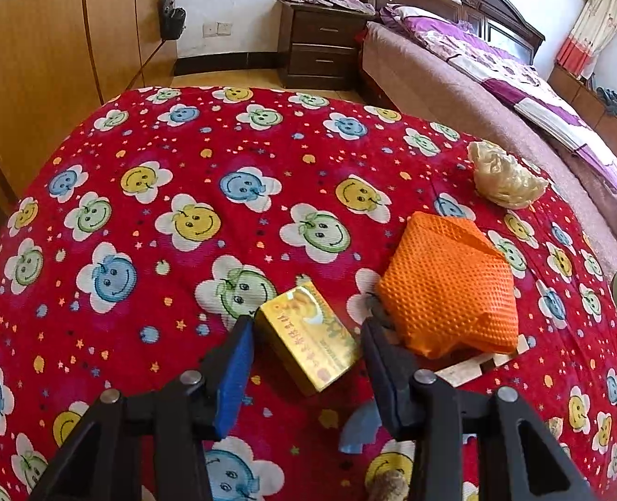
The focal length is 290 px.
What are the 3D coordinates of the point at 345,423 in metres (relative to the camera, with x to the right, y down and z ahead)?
(0.016, 0.073, 0.104)

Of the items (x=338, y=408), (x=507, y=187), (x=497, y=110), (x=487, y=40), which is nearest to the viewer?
(x=338, y=408)

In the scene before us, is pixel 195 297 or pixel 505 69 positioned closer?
pixel 195 297

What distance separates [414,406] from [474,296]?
6.6 centimetres

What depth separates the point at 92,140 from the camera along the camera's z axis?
0.184m

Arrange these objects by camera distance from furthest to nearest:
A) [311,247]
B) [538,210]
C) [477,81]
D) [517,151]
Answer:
[477,81], [517,151], [538,210], [311,247]

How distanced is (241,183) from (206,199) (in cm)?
2.5

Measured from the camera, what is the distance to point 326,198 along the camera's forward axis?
17.6 cm

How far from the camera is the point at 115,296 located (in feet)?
0.391

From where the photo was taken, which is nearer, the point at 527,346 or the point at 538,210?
the point at 527,346

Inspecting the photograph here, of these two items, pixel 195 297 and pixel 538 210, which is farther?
pixel 538 210

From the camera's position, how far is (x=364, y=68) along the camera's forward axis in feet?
4.227

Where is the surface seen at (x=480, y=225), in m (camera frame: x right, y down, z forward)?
(0.129, -0.019, 0.186)

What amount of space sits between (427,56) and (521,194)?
3.677 ft

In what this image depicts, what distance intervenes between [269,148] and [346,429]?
181 millimetres

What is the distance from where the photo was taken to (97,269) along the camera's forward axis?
0.125 metres

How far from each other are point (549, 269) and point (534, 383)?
0.348ft

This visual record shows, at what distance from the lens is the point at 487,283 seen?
4.57 inches

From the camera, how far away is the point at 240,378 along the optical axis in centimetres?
8.8

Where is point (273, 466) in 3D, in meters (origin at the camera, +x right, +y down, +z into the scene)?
(-0.014, 0.087, 0.090)

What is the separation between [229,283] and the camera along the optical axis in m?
0.134

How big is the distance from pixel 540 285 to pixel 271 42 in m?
1.856

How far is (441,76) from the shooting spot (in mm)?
835
